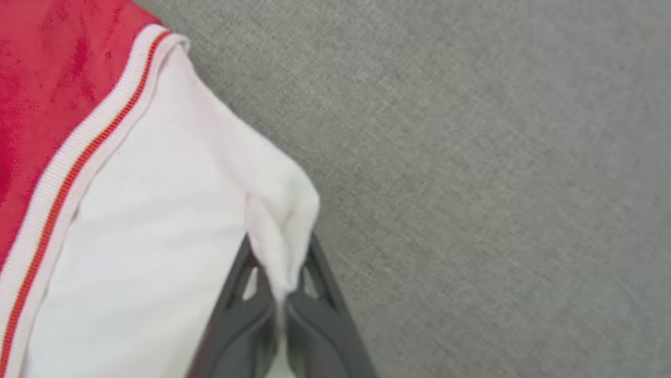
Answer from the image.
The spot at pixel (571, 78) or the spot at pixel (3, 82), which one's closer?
spot at pixel (3, 82)
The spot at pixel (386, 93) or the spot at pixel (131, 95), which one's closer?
spot at pixel (131, 95)
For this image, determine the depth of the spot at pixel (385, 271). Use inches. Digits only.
7.3
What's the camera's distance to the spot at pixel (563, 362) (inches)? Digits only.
7.9
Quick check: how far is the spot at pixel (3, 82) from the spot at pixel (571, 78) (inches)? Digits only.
9.1
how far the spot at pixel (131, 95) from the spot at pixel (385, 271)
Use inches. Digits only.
4.4
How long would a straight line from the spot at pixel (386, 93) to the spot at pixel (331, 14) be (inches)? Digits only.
1.6
